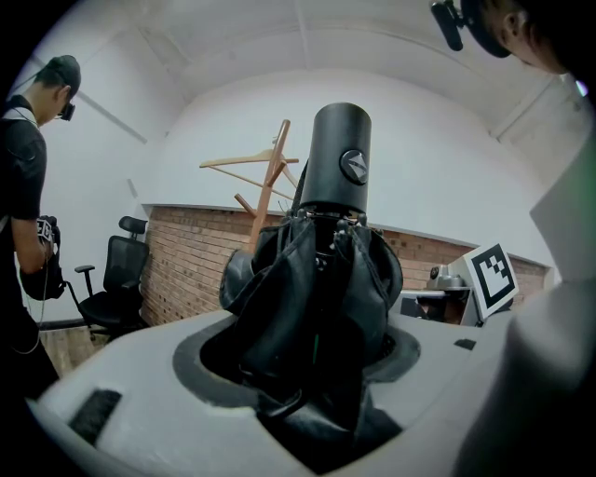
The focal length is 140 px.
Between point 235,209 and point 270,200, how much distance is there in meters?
0.252

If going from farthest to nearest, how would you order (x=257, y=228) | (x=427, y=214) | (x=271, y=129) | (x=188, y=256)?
(x=188, y=256)
(x=271, y=129)
(x=427, y=214)
(x=257, y=228)

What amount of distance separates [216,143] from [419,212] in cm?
147.0

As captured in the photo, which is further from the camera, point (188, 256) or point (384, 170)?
point (188, 256)

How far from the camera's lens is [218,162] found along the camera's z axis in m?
0.382

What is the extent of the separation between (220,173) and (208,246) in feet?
1.740

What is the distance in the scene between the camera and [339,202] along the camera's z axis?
9.3 cm

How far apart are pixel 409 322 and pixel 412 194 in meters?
0.842

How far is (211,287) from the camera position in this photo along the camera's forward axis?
2.909ft

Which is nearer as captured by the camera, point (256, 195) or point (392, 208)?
point (392, 208)

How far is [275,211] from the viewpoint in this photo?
762 mm

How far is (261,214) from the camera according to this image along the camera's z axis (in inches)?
16.15

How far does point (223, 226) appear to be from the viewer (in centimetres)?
93.8

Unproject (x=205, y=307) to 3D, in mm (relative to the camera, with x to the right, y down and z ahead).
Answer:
(-701, 525, 874)

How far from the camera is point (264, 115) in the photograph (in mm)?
871

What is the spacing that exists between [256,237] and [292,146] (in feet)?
2.254

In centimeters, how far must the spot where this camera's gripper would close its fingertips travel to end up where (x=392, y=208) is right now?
74.1

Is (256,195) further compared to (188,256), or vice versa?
(188,256)

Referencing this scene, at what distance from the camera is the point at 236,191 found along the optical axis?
0.798 m

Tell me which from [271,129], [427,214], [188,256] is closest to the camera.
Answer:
[427,214]

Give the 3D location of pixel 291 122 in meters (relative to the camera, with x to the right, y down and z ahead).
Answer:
(-0.050, -0.804, 0.817)

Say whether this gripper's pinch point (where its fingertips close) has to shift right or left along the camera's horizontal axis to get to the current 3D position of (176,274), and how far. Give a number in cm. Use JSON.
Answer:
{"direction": "left", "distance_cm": 105.9}

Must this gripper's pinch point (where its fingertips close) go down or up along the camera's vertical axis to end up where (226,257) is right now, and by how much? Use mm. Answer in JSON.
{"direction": "down", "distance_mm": 83}

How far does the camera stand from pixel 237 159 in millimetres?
407

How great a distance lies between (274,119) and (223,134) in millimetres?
431

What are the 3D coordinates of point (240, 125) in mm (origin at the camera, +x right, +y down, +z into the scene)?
(-463, -896, 894)

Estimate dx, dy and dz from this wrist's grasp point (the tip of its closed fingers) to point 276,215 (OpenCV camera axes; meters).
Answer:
(-0.154, -0.195, 0.773)
